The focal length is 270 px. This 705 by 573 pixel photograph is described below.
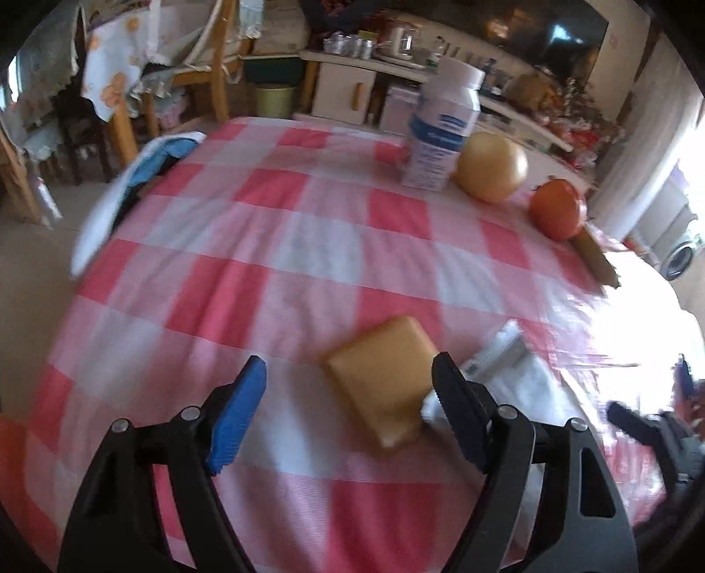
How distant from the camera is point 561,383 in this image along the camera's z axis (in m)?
0.151

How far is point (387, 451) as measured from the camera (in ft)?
0.375

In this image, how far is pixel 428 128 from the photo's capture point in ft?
0.648

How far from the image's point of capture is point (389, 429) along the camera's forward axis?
114mm

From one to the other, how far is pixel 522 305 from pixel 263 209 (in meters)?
0.221

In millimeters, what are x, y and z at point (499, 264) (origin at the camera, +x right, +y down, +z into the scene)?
(131, -20, 208)

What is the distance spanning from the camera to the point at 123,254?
0.149m

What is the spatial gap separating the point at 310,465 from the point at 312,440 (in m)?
0.013

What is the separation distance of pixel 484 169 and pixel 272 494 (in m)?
0.305

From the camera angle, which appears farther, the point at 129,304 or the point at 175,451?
the point at 129,304

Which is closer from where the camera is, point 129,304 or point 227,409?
point 227,409

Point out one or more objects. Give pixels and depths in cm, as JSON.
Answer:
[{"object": "tan packet", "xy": [388, 388], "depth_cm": 12.6}, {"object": "table", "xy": [309, 247], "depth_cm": 18.1}]

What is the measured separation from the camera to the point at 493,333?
166 millimetres

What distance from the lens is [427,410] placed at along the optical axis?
12.0 cm

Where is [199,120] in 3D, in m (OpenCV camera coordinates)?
(-0.893, -1.006, 1.207)

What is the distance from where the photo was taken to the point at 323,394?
12.7 cm

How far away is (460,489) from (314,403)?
0.306 ft

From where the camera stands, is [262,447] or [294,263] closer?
[262,447]
